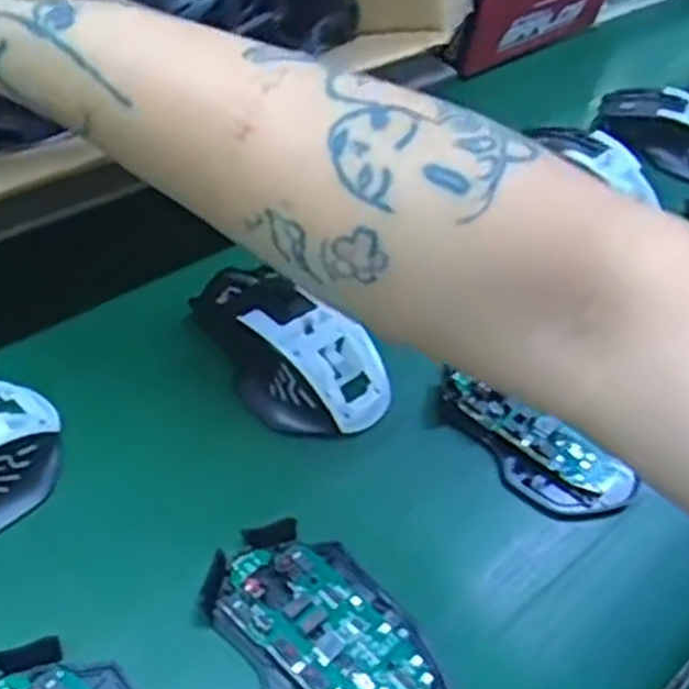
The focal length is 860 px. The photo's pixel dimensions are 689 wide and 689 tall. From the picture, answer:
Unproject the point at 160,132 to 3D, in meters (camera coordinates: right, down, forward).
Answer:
(-0.060, -0.069, 0.294)

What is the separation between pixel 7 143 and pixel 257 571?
0.221m

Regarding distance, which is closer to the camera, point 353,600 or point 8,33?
point 8,33

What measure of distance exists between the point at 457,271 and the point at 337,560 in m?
0.169

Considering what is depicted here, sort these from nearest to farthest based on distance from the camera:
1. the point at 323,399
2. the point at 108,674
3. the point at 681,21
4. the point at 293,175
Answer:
the point at 293,175 → the point at 108,674 → the point at 323,399 → the point at 681,21

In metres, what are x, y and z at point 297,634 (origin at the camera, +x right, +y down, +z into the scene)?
(-0.019, 0.122, 0.357)

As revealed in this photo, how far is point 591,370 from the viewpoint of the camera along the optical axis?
0.274 m

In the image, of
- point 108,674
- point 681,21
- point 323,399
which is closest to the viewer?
point 108,674

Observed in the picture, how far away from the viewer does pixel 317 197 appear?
0.284 metres

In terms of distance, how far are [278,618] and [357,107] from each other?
0.208 meters

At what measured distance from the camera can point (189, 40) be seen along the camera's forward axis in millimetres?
294

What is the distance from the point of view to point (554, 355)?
28.2cm

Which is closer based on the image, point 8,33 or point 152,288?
point 8,33

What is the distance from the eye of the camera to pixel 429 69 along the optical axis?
2.277 ft

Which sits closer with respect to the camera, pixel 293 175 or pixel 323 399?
pixel 293 175

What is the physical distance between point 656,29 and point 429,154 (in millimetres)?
696

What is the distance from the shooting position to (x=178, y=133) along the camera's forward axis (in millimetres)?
292

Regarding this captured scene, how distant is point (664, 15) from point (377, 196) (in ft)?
2.328

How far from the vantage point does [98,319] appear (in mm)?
447

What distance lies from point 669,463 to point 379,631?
0.161m

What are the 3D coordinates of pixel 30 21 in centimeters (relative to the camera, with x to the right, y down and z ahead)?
(-9.8, -10.1, 28.6)

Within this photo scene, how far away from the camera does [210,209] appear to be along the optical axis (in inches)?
12.26

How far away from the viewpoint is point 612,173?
1.926ft
